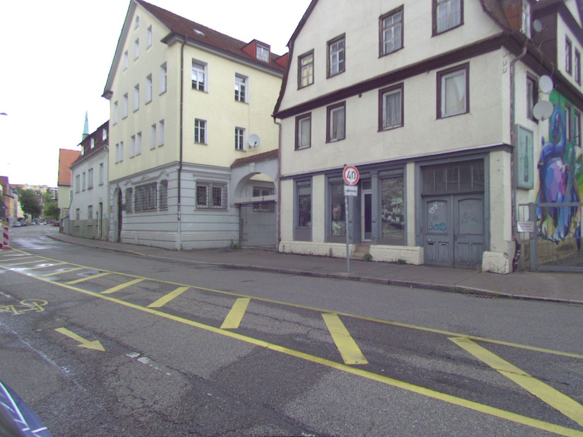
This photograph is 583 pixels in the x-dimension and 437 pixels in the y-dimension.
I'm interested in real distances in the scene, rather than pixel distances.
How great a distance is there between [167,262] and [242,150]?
44.4 feet

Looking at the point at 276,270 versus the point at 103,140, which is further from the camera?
the point at 103,140

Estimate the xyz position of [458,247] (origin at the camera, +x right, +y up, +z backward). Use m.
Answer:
(5.35, -0.89, -11.54)

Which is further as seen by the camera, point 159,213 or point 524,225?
point 159,213

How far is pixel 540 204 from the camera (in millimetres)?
10451

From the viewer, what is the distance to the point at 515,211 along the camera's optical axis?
419 inches

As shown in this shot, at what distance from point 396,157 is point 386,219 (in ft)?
7.42

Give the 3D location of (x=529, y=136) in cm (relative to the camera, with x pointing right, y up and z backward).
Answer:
(745, 251, -1125)

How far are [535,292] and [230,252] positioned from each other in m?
13.2

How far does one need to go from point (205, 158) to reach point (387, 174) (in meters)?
10.7

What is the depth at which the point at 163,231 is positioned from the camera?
795 inches

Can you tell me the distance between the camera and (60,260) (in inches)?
607

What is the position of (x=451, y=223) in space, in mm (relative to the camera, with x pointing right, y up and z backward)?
(5194, -160, -11739)

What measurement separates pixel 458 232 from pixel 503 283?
9.36ft

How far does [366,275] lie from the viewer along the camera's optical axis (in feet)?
34.6

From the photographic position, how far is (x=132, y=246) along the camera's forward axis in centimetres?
2276

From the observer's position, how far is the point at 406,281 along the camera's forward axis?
9329mm

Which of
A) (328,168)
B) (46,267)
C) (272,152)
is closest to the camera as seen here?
(46,267)

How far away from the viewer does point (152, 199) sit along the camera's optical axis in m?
21.9

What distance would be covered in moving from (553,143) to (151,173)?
1981cm

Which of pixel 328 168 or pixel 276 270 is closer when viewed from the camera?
pixel 276 270

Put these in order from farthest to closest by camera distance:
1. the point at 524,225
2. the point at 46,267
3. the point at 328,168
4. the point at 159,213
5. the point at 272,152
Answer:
1. the point at 159,213
2. the point at 272,152
3. the point at 328,168
4. the point at 46,267
5. the point at 524,225

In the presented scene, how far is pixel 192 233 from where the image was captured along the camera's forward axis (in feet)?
64.3
